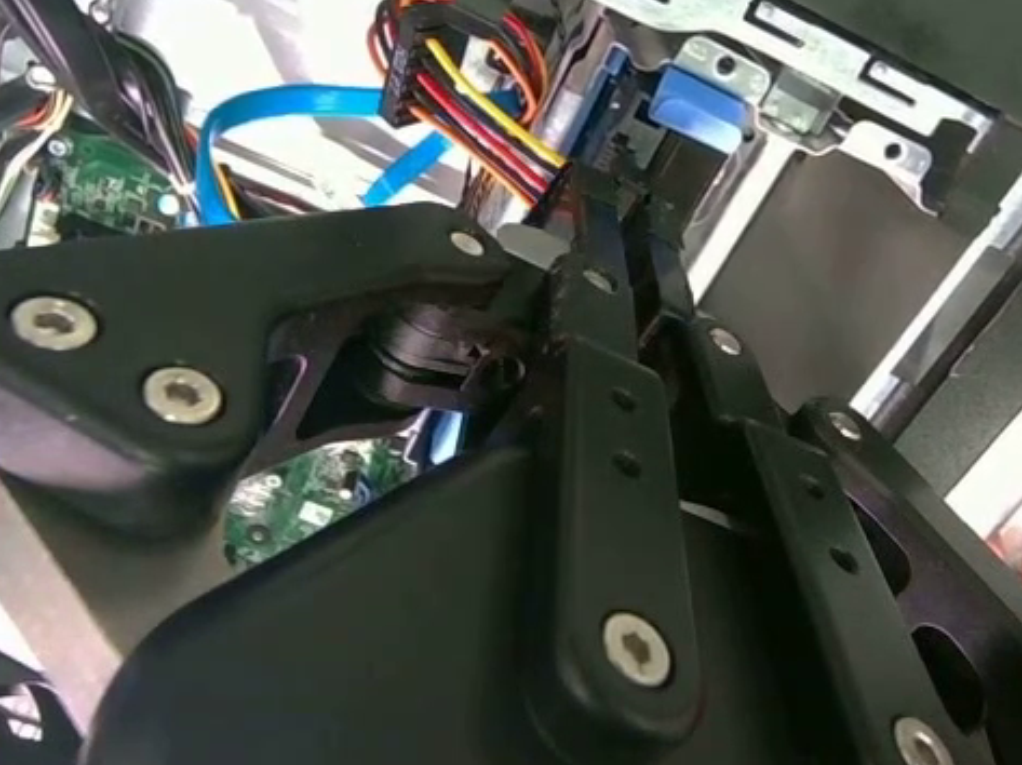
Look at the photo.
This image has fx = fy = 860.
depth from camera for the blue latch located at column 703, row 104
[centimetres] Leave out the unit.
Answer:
15.3
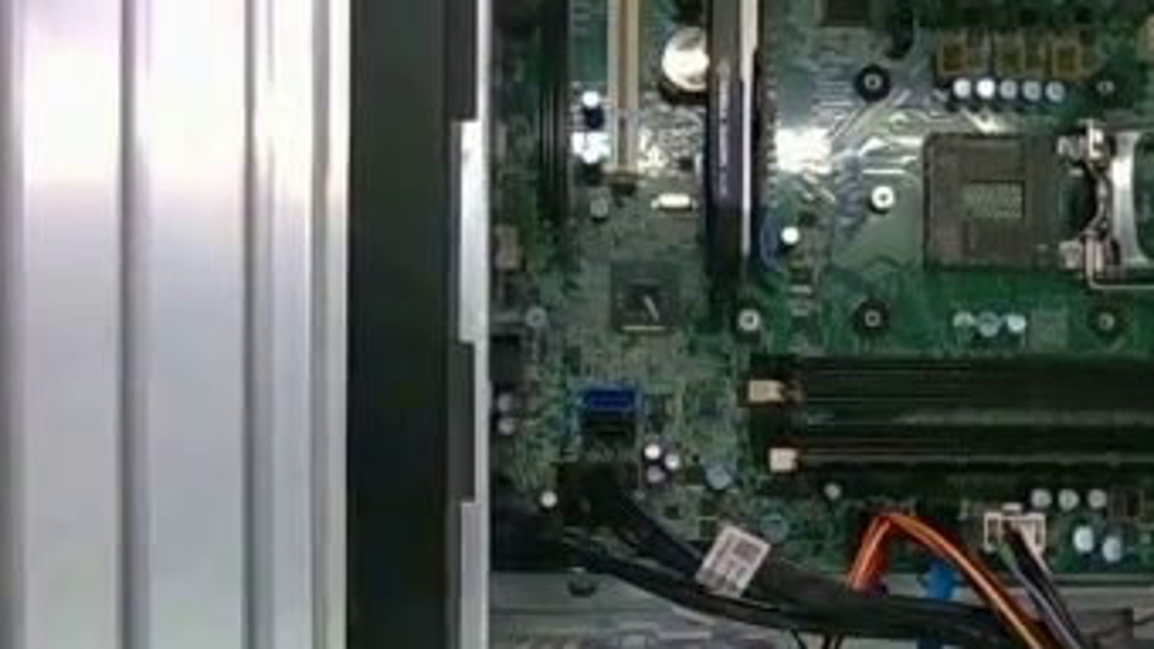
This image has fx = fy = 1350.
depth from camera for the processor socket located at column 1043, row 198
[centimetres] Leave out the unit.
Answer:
42.8
